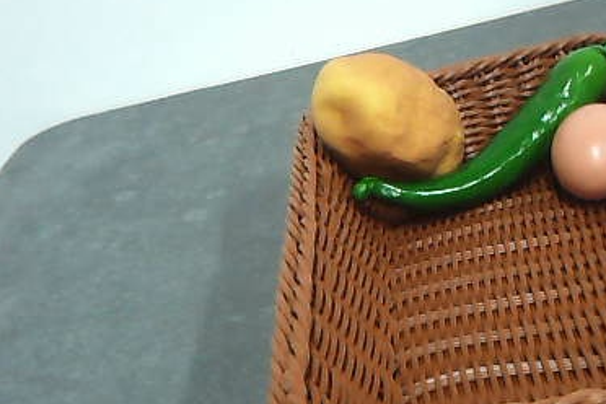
**Let me know whether the orange-yellow oval fruit at pixel <388, 122> exceeds 1.6 inches in width. Answer yes or no.**
yes

**Would you say the wicker basket or the green chilli pepper is farther from the camera?**
the green chilli pepper

